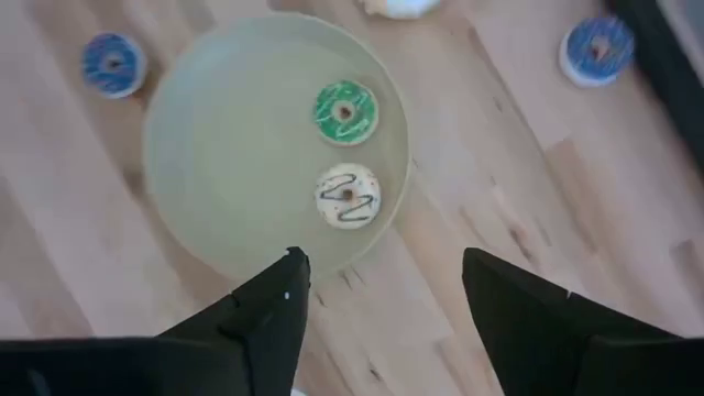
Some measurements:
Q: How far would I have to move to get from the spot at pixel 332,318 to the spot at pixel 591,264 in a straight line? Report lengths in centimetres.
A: Around 20.7 centimetres
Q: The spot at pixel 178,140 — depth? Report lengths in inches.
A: Around 10.8 inches
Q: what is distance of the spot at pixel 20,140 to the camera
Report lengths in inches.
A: Around 11.5 inches
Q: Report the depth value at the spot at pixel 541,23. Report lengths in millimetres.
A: Around 272 millimetres
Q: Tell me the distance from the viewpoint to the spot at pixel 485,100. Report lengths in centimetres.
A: Around 27.5 centimetres
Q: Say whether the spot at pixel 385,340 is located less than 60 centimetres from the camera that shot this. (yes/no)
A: Yes
